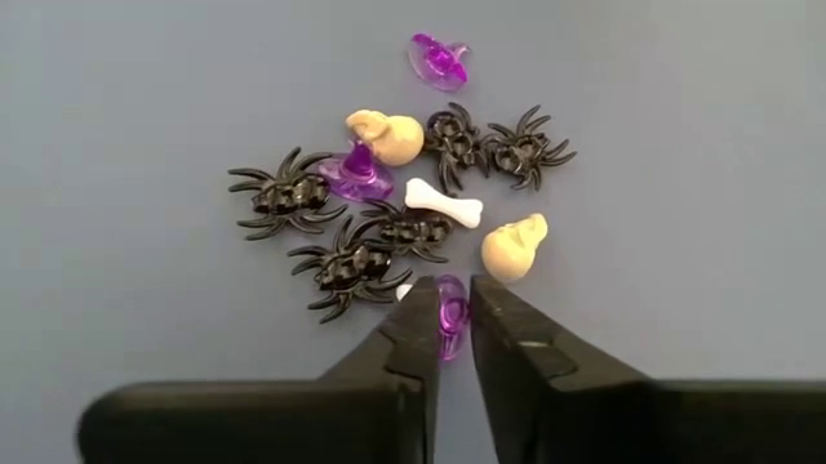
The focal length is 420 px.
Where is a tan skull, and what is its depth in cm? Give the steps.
Position in the image: (514, 248)
Opposite edges: (483, 263), (543, 240)
Span in the image = √((543 − 483)² + (263 − 240)²) = 64 px
Actual span ≈ 1.9 cm
Depth = focal length × actual span ÷ span in the image = 420 × 1.9 ÷ 64 = 12.5 cm
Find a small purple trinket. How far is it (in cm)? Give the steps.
Position in the image: (452, 316)
Opposite edges: (451, 274), (456, 354)
Span in the image = √((456 − 451)² + (354 − 274)²) = 80 px
Actual span ≈ 2.3 cm
Depth = focal length × actual span ÷ span in the image = 420 × 2.3 ÷ 80 = 12.1 cm
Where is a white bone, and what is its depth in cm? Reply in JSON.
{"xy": [442, 201], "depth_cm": 12.8}
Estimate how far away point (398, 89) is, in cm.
14.4
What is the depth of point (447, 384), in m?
0.116
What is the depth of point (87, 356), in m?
0.102
